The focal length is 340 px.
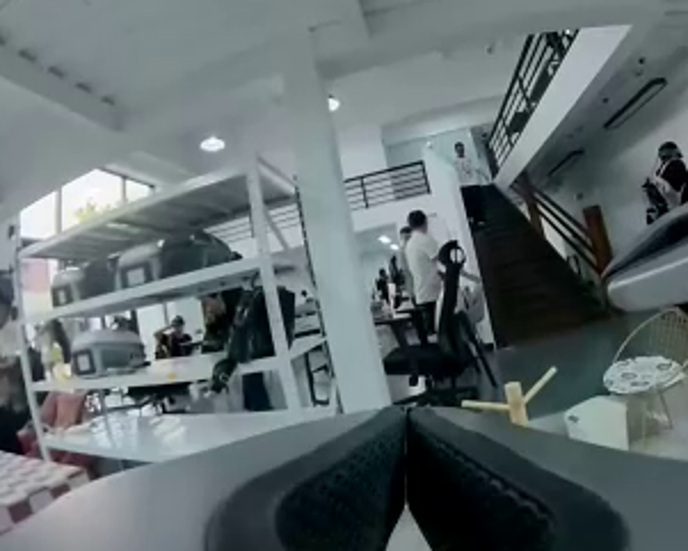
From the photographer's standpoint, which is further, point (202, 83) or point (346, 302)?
point (202, 83)

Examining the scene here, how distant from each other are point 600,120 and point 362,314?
14.486 feet

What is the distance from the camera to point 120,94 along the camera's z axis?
2.169 meters

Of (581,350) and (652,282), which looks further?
(581,350)

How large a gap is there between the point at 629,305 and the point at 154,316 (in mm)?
8296

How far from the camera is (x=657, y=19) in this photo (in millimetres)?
1459

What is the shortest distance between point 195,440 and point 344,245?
1.313m

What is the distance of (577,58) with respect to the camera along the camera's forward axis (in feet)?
7.829

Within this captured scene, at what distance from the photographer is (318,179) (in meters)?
1.865

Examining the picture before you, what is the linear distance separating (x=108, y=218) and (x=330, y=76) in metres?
1.591

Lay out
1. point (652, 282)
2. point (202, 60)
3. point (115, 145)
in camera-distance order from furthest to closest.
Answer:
point (115, 145), point (202, 60), point (652, 282)

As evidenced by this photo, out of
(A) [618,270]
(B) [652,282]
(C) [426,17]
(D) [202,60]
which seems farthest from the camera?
(D) [202,60]

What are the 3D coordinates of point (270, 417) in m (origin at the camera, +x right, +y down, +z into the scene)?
(-0.435, 0.825, 1.979)

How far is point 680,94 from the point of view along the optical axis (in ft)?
7.516

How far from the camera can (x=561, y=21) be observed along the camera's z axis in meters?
1.620

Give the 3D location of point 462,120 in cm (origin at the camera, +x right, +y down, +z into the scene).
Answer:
(275.5, -369.0, 730.8)

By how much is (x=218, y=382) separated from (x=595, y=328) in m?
3.446

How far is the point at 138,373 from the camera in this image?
5.546 ft

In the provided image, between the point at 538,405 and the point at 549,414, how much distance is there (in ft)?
0.533

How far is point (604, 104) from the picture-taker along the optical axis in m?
3.212

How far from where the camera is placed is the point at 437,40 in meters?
1.803

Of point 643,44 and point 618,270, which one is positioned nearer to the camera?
point 618,270

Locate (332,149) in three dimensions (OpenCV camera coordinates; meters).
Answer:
(-0.079, -0.728, 1.932)
